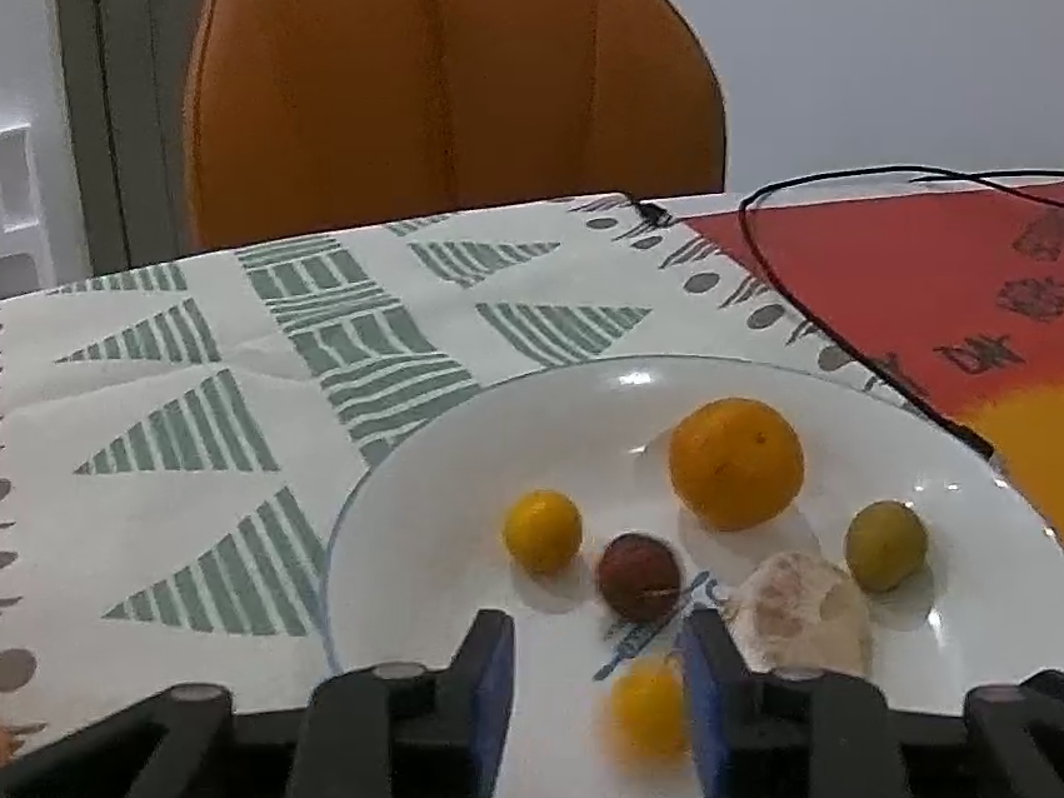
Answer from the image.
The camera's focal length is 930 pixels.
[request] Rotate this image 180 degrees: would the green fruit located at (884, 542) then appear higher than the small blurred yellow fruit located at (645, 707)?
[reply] no
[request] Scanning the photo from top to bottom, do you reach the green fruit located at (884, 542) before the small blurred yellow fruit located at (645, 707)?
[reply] yes
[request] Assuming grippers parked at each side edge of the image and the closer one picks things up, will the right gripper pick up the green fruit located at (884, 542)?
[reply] yes
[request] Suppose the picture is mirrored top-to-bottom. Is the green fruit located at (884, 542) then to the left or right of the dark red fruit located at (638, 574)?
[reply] right
